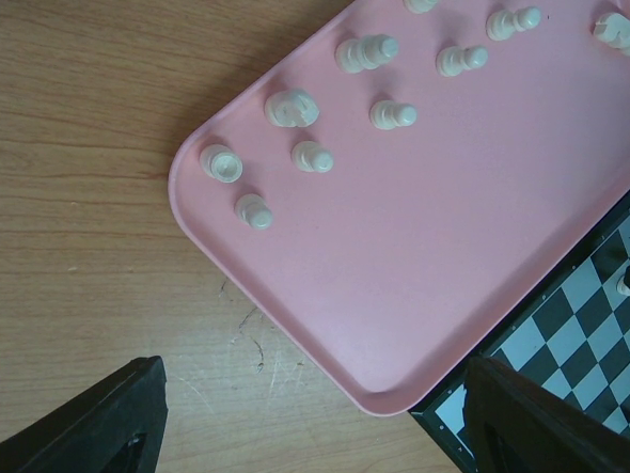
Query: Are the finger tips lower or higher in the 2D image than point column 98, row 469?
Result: The finger tips are higher in the 2D image.
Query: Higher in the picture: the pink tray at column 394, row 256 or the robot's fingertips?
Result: In the picture, the pink tray at column 394, row 256 appears higher than the robot's fingertips.
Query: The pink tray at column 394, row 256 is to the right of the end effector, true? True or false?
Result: true
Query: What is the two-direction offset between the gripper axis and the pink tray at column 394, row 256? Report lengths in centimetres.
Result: The sideways and vertical offset from the gripper's axis to the pink tray at column 394, row 256 is 4.8 cm right and 4.9 cm down.
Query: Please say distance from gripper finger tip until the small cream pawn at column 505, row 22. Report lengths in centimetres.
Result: Around 23.2 cm to the small cream pawn at column 505, row 22.
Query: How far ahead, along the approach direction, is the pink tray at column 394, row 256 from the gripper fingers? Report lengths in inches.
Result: 6.1 in along the approach axis.
